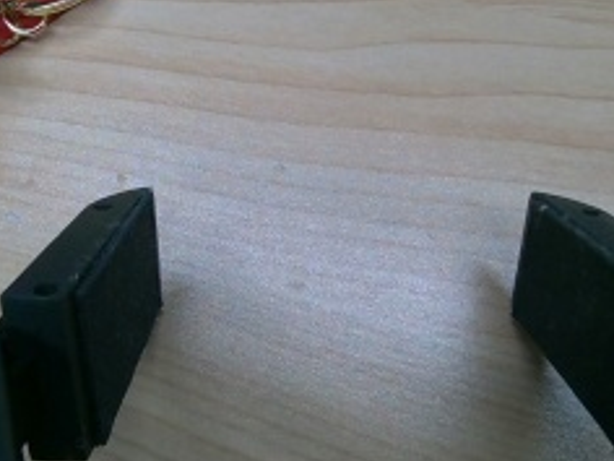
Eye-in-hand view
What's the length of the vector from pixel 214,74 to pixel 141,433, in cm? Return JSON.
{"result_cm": 7.9}
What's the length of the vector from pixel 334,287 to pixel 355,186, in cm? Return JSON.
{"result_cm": 2.3}
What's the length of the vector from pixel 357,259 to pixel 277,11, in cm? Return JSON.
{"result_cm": 6.9}
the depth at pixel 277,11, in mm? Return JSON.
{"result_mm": 140}
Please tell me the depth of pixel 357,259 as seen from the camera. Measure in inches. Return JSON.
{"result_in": 4.4}
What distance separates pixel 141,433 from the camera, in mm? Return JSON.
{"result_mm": 95}
